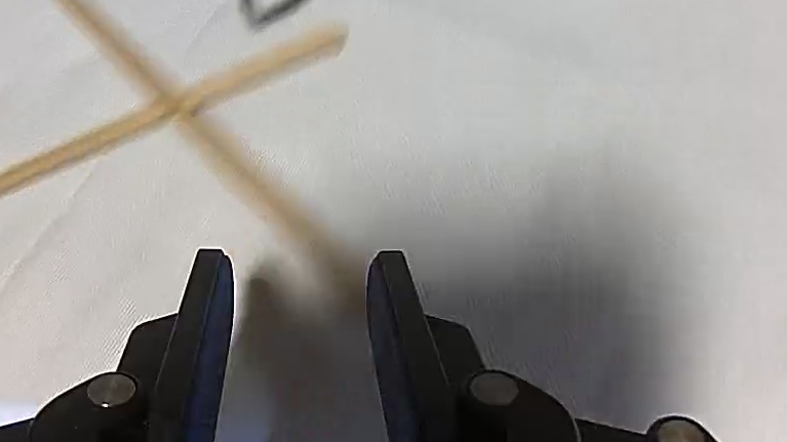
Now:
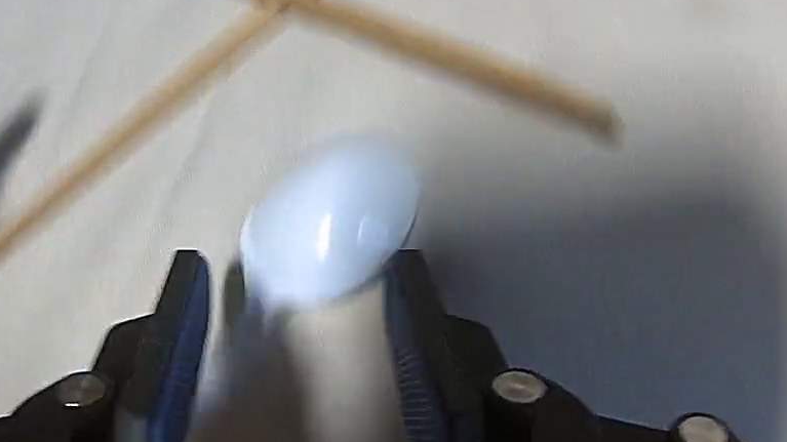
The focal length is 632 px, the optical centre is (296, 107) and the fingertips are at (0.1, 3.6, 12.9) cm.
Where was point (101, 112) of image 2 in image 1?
out of view
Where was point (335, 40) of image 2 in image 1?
[199, 161]
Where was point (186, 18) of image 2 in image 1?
[86, 91]
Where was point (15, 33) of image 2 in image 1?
out of view
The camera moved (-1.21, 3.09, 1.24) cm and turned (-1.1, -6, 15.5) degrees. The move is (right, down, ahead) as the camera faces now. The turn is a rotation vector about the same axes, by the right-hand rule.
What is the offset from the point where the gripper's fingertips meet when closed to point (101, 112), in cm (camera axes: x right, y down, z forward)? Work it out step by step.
In image 1: out of view, so can't triangulate
Depth by eye ≈ 17.7 cm
Right of the camera ≈ -5.7 cm
Down from the camera ≈ 0.2 cm
Offset = (right, down, depth) - fingertips = (-5.7, 0.2, 17.7) - (0.1, 3.6, 12.9) = (-5.8, -3.4, 4.8) cm
Is that point where the fingertips would close? no
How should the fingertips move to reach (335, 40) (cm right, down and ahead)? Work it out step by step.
In image 1: (199, 161)
Lens distortion: small
With the camera's turn undone = (199, 161) rotated by (1.1, 6, -15.5) degrees = (281, 163)
Disparity in y = 163 - 40 = 123 px
Pixels from centre = 163 - 107 = 56 px
Depth = (focal length · move down - pixels from centre · move ahead) / disparity = (632 · 3.09 - 56 · 1.24) / 123 = (1952.88 - 69.44) / 123 = 1883.44 / 123 = 15.3 cm
Right of the camera = (x - centre x) · depth / focal length = (335 - 296) · 15.3 / 632 = 0.9 cm
Down from the camera = (y - centre y) · depth / focal length = (40 - 107) · 15.3 / 632 = -1.6 cm
Offset = (right, down, depth) - fingertips = (0.9, -1.6, 15.3) - (0.1, 3.6, 12.9) = (0.8, -5.2, 2.4) cm
Is that point where the fingertips would close? no
